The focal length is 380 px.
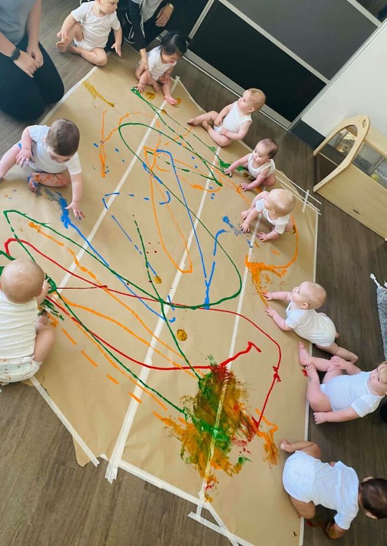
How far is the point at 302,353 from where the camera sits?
5.34ft

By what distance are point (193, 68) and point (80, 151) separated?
54.8 inches

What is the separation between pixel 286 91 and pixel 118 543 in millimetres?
2726

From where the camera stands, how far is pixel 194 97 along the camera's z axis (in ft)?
7.73

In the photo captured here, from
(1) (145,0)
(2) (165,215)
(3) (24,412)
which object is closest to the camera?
(3) (24,412)

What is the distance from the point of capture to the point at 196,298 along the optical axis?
1499mm

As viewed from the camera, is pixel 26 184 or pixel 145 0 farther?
pixel 145 0

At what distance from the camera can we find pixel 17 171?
139 cm

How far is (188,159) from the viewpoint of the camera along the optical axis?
6.35 ft

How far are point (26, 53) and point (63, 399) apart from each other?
4.52 ft

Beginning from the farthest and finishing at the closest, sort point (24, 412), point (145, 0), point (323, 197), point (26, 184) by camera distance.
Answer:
point (323, 197) > point (145, 0) > point (26, 184) > point (24, 412)

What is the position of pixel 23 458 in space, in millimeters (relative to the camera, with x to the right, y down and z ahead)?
(-444, 486, 997)

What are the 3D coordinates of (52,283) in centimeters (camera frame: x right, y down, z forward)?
(-46, 3, 125)

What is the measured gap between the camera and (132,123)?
72.9 inches

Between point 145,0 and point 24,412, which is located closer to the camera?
point 24,412

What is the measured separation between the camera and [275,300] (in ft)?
5.65

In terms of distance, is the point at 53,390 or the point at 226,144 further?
the point at 226,144

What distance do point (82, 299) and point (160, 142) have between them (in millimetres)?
975

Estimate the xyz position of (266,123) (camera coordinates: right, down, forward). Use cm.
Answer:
(52, -106, 270)

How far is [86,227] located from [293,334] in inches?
38.8

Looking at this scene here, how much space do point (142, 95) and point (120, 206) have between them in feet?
2.67

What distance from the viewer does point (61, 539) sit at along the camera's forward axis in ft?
3.13

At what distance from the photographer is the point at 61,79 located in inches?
69.6
